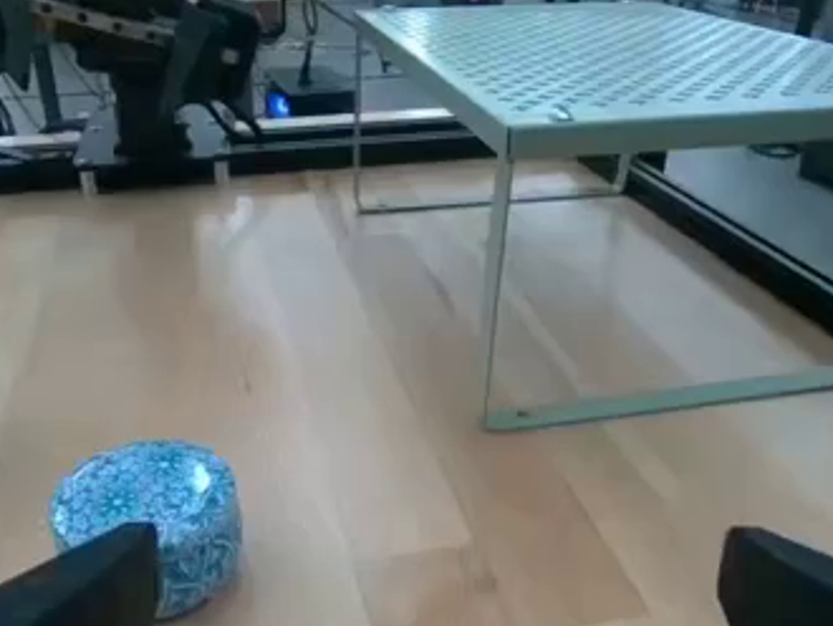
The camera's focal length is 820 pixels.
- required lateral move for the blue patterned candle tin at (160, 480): left
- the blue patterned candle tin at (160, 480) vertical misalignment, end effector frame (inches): 2.3 down
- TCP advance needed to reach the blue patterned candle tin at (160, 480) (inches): 6.1
